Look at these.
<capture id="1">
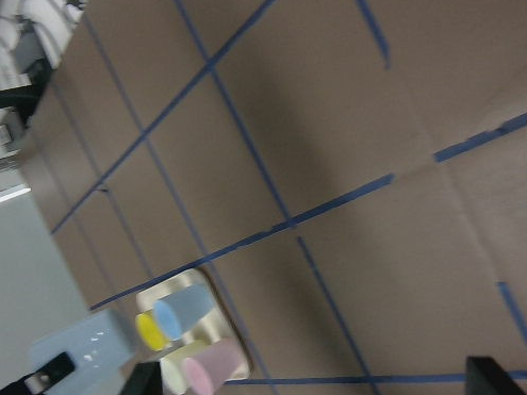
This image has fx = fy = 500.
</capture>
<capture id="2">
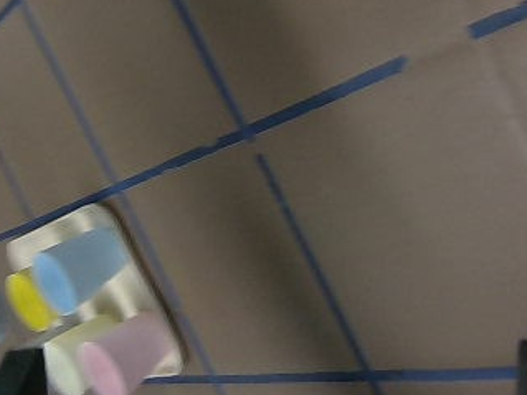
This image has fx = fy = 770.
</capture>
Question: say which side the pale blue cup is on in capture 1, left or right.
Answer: left

